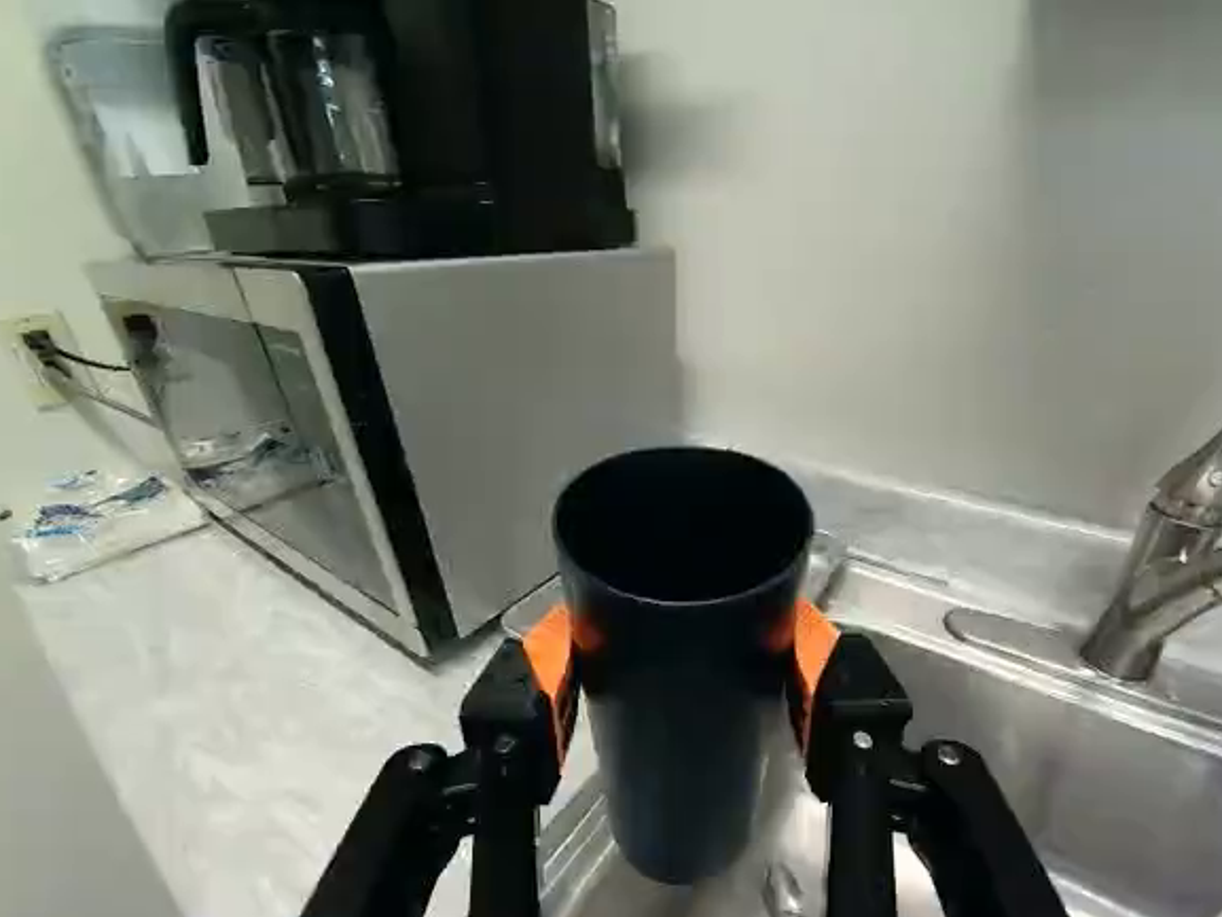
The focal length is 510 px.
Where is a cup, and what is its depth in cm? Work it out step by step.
Location: (680, 541)
Opposite edges: (683, 447), (683, 882)
Size in pixels = 882 - 447 = 435 px
Actual size ~ 17.2 cm
Depth = focal length * actual size / size in pixels = 510 * 17.2 / 435 = 20.2 cm
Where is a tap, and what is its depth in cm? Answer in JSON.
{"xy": [1178, 577], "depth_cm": 34.4}
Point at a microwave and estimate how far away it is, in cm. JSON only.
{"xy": [384, 424], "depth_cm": 33.3}
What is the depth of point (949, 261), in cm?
46.6
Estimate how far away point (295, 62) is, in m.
0.383
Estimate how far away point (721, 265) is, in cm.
58.4
